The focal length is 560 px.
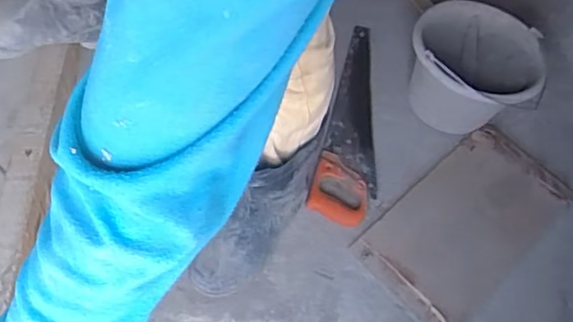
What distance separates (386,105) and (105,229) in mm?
927

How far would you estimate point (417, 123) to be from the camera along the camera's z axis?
110.9 centimetres

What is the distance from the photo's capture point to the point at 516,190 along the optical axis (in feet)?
3.46

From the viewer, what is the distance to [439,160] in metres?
1.08

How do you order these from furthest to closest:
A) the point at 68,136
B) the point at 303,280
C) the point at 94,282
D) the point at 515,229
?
1. the point at 515,229
2. the point at 303,280
3. the point at 94,282
4. the point at 68,136

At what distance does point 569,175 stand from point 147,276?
1.06m

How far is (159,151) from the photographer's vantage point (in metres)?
0.26

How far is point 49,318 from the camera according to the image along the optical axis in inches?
12.27

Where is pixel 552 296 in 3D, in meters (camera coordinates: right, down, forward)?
(0.435, 0.222, 0.955)

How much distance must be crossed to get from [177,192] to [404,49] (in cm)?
97.5

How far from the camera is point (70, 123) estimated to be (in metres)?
0.27

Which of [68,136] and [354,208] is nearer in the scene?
[68,136]

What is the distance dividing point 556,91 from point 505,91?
0.28 metres

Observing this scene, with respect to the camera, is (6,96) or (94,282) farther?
(6,96)

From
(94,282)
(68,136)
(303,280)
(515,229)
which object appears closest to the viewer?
(68,136)

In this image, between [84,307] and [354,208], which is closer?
[84,307]

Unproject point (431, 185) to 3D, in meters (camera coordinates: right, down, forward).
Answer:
(0.263, 0.045, 1.049)

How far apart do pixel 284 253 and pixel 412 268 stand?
0.21 meters

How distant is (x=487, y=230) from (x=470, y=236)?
3.8 centimetres

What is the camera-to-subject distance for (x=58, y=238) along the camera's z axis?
30.3cm

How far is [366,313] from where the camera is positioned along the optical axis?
90.3cm

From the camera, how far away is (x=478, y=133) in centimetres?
109.4

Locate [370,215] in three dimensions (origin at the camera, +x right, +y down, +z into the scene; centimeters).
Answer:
(14.5, 9.5, 99.4)
